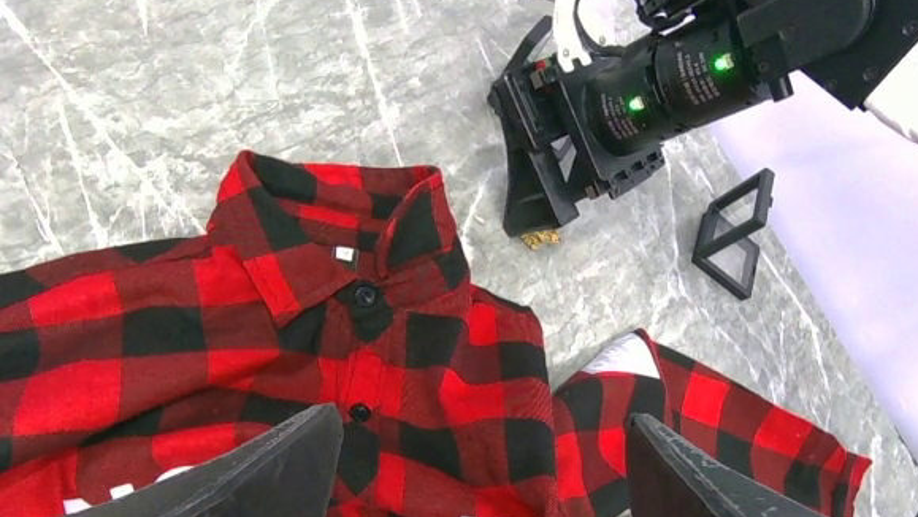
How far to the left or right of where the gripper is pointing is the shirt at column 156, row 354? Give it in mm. left by 169
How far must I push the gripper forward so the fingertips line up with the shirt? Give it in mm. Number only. 110
